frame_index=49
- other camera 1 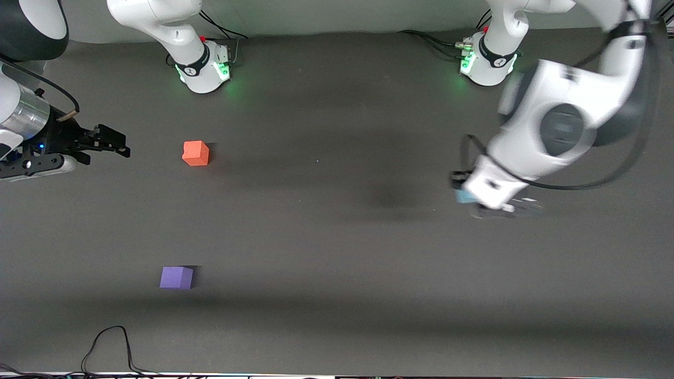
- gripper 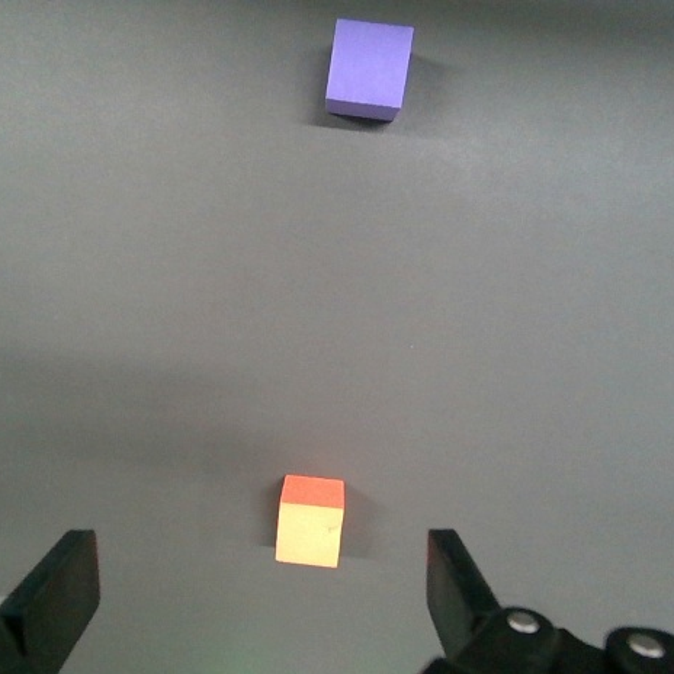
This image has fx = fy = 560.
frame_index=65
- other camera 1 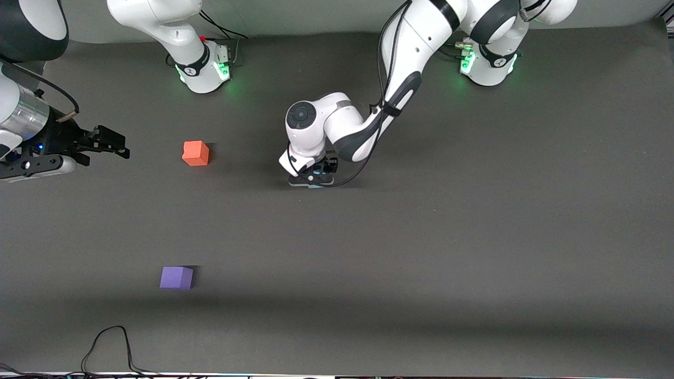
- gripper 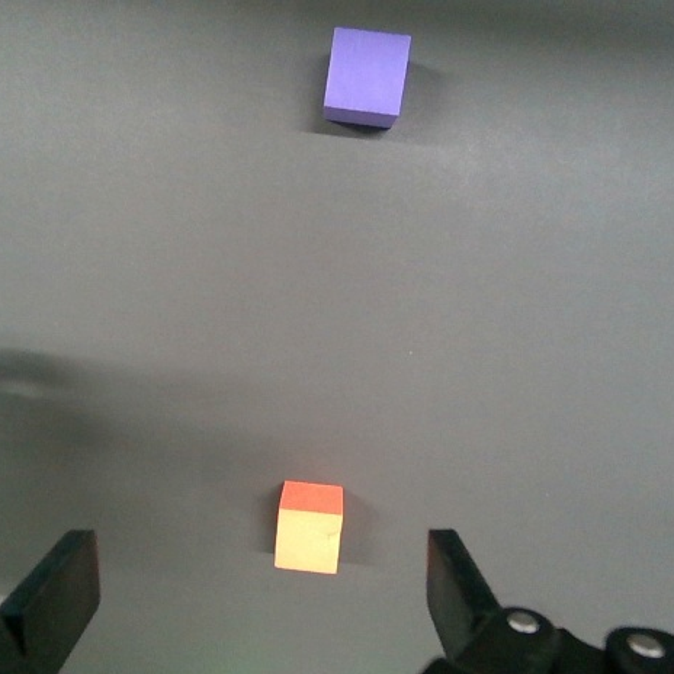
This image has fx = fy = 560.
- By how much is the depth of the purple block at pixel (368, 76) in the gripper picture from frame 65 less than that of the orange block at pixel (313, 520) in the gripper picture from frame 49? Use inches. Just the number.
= 3.4
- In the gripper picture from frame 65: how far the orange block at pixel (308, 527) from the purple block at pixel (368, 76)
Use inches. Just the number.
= 15.6
